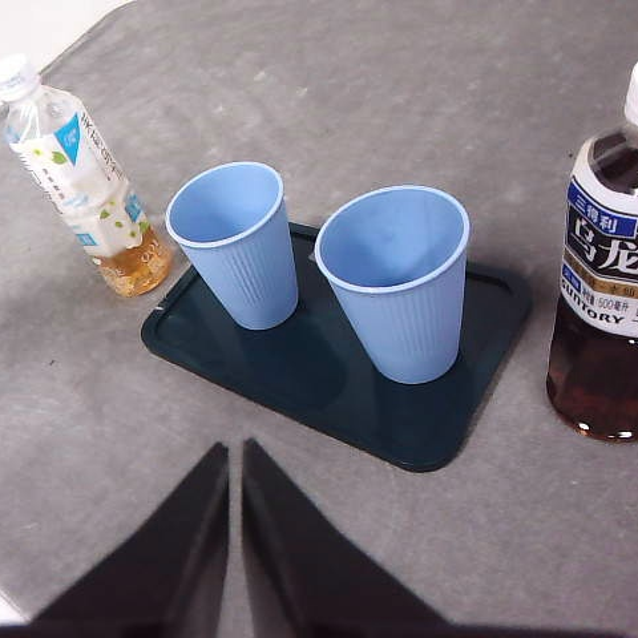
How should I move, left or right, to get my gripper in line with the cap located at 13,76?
Left.
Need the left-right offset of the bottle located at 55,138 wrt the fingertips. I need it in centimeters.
12.4cm to the left.
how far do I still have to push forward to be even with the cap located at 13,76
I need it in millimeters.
Around 328mm.
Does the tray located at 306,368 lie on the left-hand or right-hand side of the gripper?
Right.
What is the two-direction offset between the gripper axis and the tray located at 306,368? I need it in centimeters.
5.2cm to the right, then 11.7cm down.
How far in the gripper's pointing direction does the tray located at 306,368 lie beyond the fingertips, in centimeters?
Around 28.1cm.
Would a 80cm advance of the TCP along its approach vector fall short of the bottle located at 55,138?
No.
